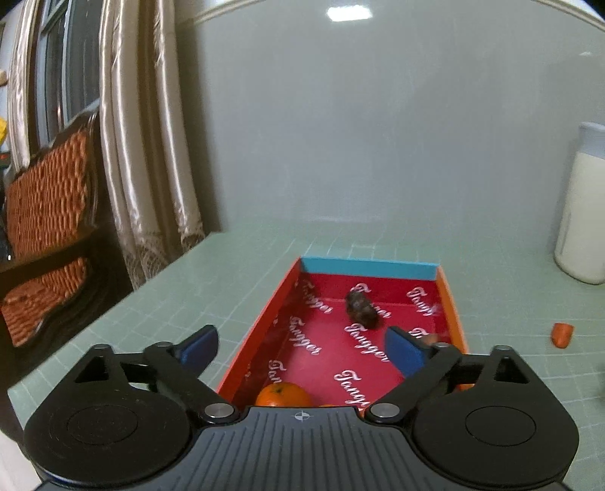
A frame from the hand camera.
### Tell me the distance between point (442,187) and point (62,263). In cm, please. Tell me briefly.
80.6 cm or so.

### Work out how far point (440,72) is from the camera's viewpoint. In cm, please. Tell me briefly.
Its depth is about 36.7 cm.

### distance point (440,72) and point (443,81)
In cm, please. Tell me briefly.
About 1.8 cm, straight-line.

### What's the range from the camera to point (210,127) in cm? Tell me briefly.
The depth is 57.0 cm.

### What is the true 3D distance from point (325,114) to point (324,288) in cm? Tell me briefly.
33.7 cm

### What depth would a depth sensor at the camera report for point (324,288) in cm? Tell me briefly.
Roughly 34.4 cm.

